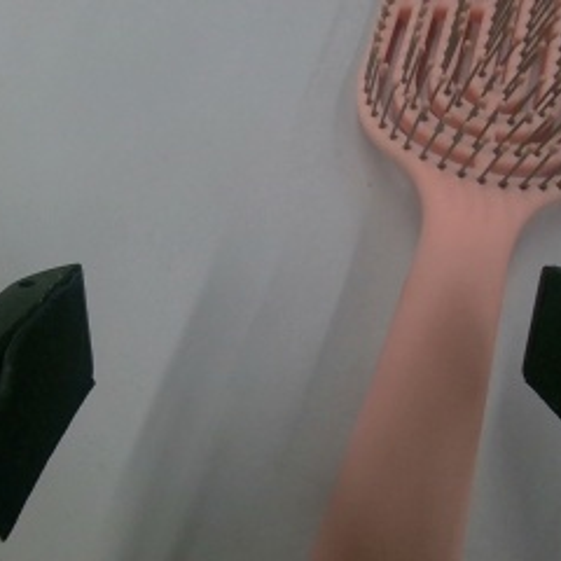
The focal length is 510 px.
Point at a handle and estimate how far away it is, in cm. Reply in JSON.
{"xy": [398, 513], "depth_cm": 10.3}
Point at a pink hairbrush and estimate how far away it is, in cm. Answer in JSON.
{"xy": [510, 87], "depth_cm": 12.8}
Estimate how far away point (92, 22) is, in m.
0.169
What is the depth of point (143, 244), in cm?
14.7
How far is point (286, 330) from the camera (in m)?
0.136
